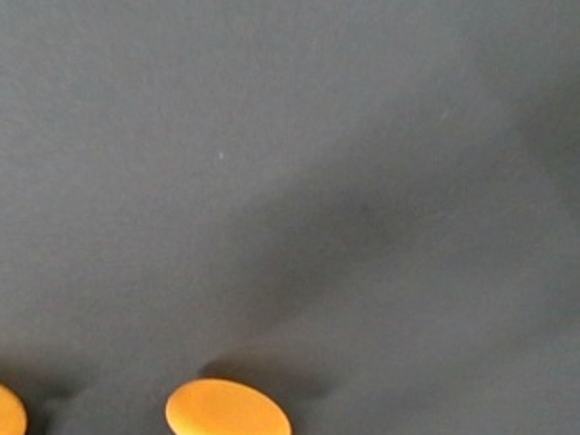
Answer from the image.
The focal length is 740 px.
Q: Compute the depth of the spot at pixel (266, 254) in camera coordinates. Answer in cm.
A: 22.7 cm
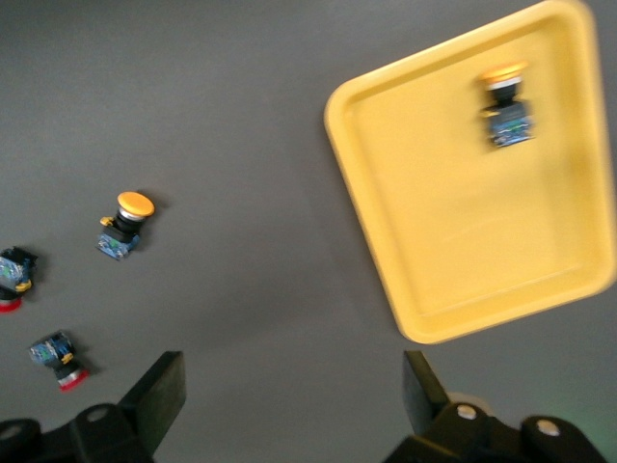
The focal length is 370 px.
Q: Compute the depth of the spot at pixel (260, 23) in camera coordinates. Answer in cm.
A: 37.9 cm
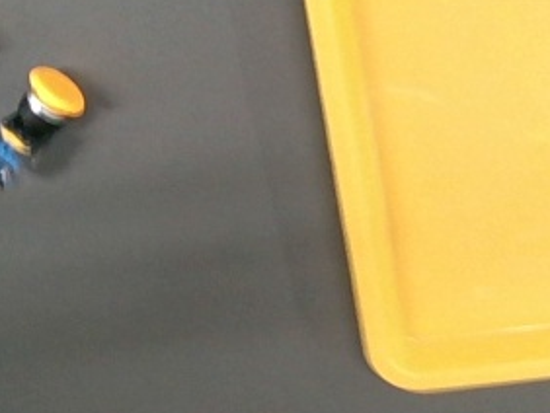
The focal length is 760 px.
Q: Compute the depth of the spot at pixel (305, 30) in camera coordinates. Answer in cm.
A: 47.9 cm
